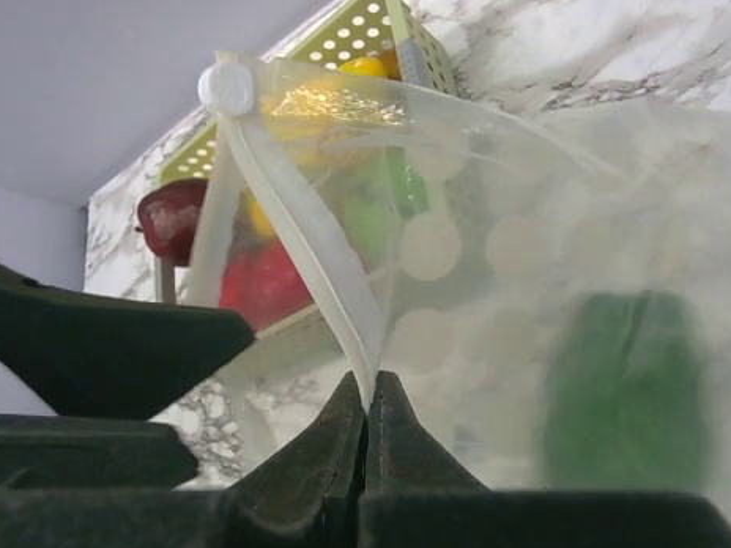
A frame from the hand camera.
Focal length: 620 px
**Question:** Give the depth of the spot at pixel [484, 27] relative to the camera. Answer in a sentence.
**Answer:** The spot at pixel [484, 27] sits about 46.7 centimetres away.

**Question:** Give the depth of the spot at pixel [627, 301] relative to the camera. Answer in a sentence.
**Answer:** The spot at pixel [627, 301] sits about 34.6 centimetres away.

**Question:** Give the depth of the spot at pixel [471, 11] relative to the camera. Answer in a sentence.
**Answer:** The spot at pixel [471, 11] sits about 48.0 centimetres away.

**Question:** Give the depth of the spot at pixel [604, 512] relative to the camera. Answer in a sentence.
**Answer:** The spot at pixel [604, 512] sits about 3.2 centimetres away.

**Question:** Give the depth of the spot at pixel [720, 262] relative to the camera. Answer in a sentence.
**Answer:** The spot at pixel [720, 262] sits about 31.8 centimetres away.

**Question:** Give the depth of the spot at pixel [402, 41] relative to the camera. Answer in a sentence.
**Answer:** The spot at pixel [402, 41] sits about 39.6 centimetres away.

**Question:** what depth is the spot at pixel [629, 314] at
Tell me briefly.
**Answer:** Roughly 34.4 centimetres.

